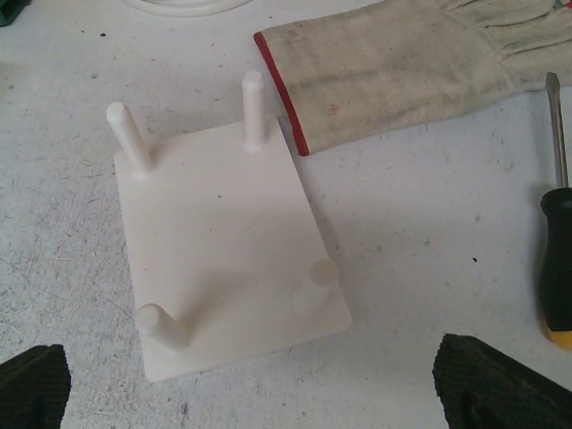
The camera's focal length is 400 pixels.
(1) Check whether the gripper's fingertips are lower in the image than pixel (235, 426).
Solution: No.
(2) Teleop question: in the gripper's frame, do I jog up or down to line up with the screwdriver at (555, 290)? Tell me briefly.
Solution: It's down.
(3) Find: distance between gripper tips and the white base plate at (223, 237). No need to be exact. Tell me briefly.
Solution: 0.16 m, roughly.
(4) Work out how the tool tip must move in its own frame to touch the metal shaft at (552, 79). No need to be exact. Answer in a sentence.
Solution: The fingertips need to go 0.22 m to the right, 0.04 m up and 0.24 m forward.
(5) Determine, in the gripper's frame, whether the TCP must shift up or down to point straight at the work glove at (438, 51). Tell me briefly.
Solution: It's up in the gripper's frame.
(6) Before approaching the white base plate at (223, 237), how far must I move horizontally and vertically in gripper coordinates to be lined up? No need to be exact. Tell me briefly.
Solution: It's 0.01 m to the left and 0.05 m down.
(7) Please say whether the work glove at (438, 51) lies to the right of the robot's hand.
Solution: yes
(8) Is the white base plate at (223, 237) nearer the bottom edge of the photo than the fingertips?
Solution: No.
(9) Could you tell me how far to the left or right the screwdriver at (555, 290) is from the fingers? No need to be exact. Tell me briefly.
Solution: It's 0.18 m to the right.
